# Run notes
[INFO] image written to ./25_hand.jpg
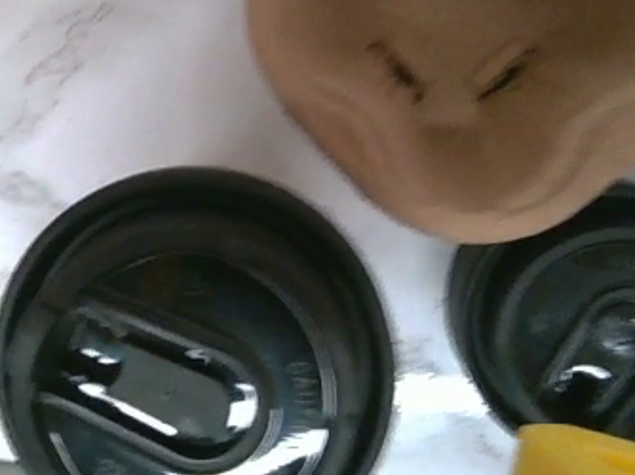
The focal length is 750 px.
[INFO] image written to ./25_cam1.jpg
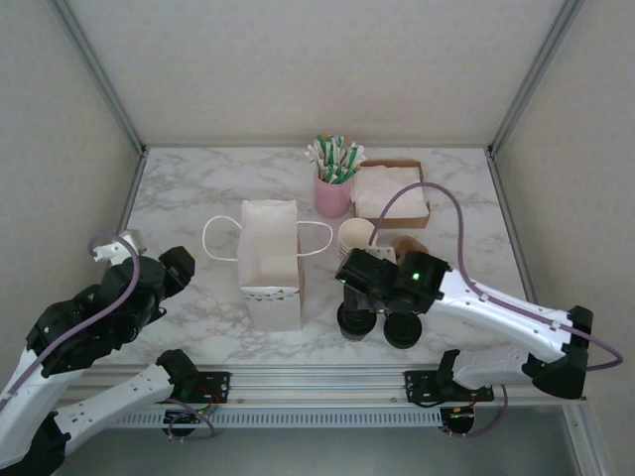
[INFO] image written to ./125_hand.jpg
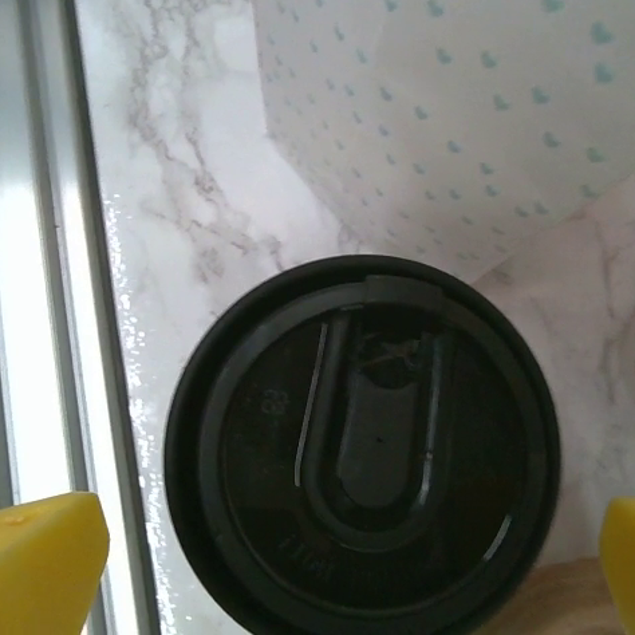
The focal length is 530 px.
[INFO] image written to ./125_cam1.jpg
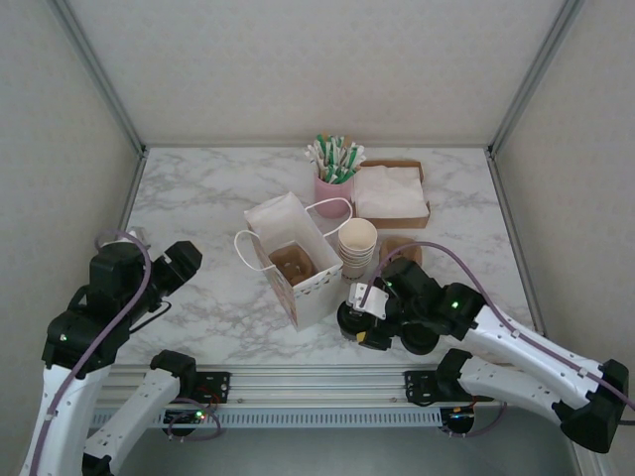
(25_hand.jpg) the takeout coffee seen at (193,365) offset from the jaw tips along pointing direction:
5.0 centimetres
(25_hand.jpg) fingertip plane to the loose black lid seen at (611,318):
11.0 centimetres
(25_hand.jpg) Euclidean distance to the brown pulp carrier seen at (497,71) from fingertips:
16.0 centimetres
